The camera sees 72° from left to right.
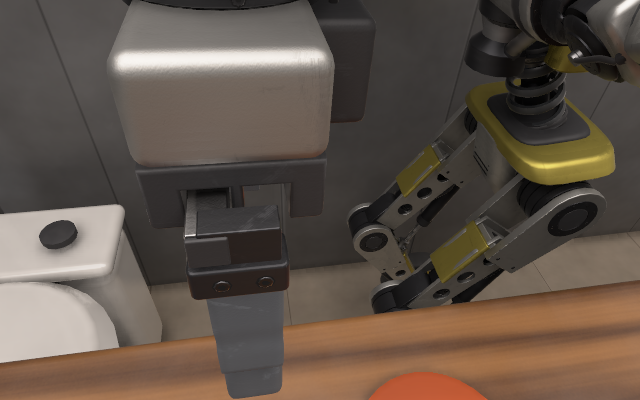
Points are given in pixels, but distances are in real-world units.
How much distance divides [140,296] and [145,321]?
2.97 inches

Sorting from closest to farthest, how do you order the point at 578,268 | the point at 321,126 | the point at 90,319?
the point at 321,126
the point at 90,319
the point at 578,268

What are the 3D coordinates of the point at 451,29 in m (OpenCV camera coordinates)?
(0.302, -0.392, 1.007)

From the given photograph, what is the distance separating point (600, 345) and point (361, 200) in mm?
1002

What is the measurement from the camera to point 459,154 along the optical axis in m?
0.910

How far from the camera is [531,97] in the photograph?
73.0 cm

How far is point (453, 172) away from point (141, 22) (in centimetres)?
90.7

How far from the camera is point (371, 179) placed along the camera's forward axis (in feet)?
4.240

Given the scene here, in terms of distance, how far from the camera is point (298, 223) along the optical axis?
4.500ft

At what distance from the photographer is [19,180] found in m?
1.096

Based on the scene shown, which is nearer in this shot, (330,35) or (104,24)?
(330,35)

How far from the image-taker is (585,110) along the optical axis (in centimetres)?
124.3

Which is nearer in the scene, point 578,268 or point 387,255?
point 387,255

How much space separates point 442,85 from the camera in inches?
43.59

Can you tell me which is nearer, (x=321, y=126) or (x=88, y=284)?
(x=321, y=126)

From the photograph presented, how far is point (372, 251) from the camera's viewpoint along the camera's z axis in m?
1.093

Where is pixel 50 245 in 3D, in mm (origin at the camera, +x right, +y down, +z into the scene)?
(-550, 93, 894)

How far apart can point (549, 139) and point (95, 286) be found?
0.928m

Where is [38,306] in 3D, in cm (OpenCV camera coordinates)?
(-52.4, 19.8, 81.6)

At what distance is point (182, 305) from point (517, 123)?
1.135 metres

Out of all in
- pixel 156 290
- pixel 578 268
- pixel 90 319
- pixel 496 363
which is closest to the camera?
pixel 496 363

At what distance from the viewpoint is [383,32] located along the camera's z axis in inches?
38.77

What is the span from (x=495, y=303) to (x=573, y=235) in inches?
18.65
